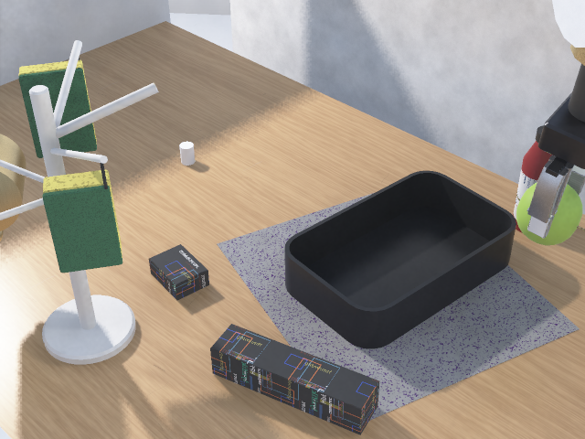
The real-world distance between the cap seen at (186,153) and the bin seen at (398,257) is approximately thirty-eight centimetres.
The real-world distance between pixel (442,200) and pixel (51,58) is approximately eighty-one centimetres.
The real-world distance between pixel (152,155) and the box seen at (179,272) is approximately thirty-two centimetres.
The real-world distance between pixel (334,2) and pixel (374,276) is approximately seventy-four centimetres.
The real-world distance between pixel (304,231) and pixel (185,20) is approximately two hundred forty-two centimetres.
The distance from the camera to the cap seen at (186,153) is one hundred thirty-two centimetres.
